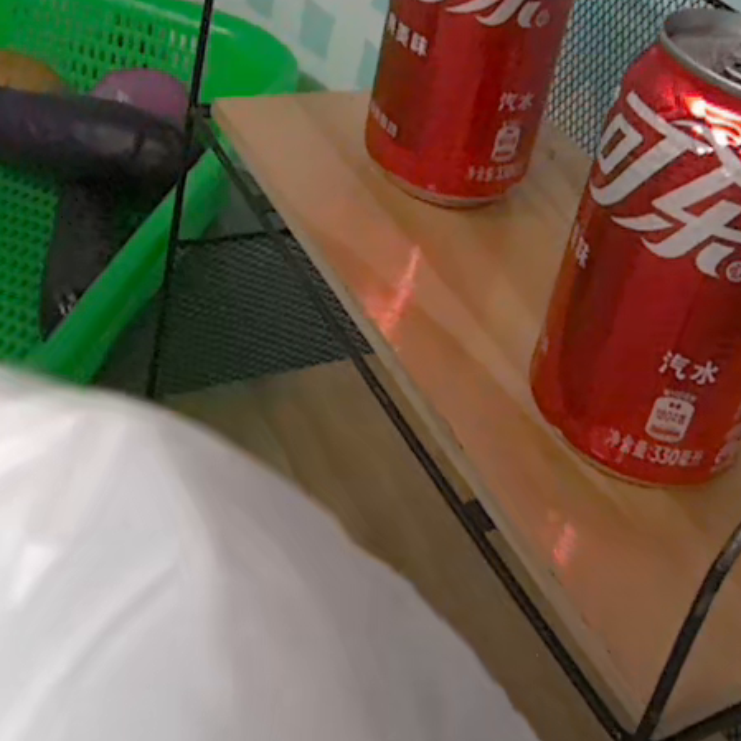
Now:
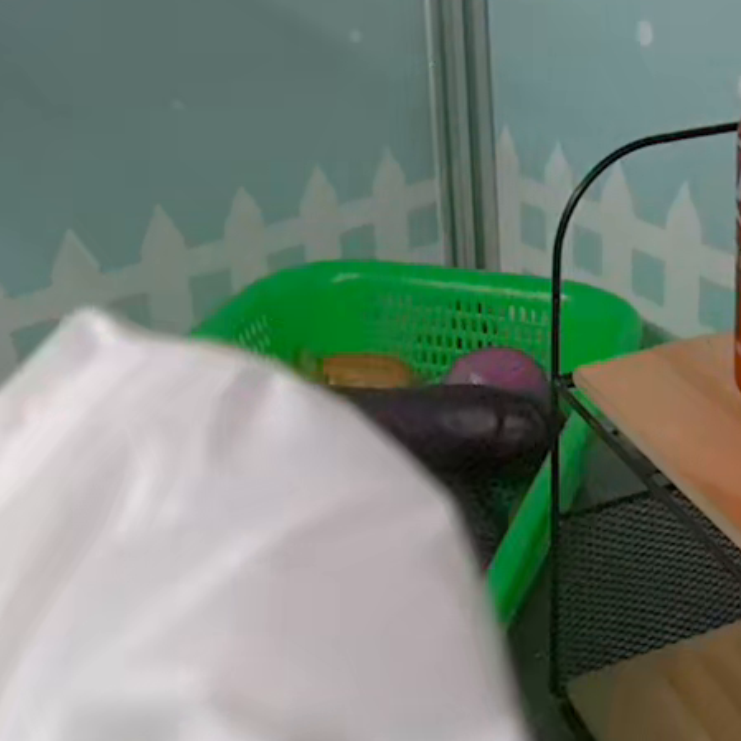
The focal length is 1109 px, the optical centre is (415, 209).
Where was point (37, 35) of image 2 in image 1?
out of view
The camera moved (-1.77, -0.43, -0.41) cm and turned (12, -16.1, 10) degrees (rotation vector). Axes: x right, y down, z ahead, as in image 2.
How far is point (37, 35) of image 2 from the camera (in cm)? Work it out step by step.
In image 1: out of view, so can't triangulate
Estimated depth ≈ 67.6 cm
